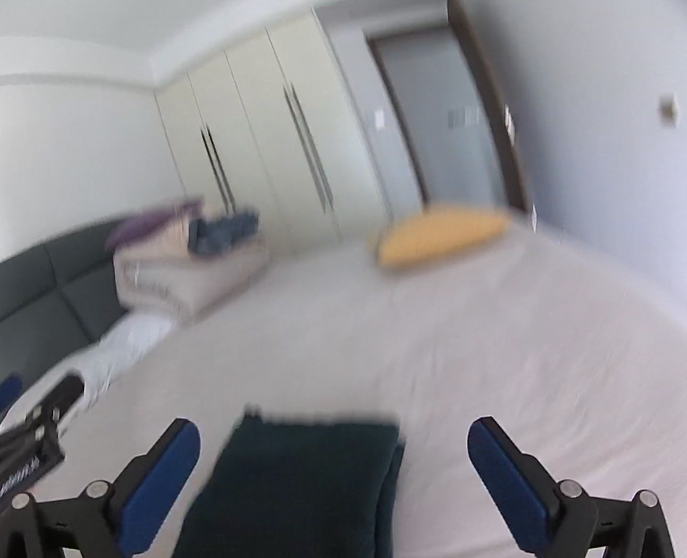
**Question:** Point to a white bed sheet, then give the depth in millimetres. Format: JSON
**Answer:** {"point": [518, 360], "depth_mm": 397}

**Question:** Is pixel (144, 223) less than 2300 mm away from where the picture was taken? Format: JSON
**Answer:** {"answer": true}

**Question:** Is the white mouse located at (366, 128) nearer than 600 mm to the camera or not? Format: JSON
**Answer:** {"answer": null}

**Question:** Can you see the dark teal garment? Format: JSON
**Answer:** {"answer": true}

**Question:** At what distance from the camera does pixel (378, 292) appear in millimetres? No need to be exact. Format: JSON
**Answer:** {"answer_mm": 837}

